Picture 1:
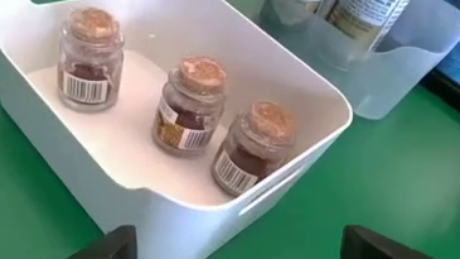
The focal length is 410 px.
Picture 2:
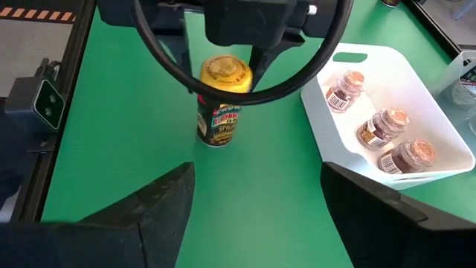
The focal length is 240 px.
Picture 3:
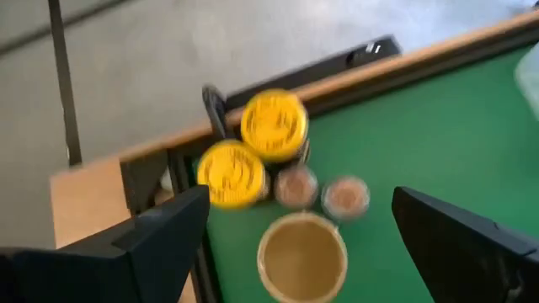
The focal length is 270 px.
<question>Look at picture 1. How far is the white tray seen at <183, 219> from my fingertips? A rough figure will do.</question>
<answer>about 6 cm</answer>
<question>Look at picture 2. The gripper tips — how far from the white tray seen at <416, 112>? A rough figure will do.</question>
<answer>about 32 cm</answer>
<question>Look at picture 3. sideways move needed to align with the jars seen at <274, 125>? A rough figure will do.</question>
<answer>1 cm left</answer>
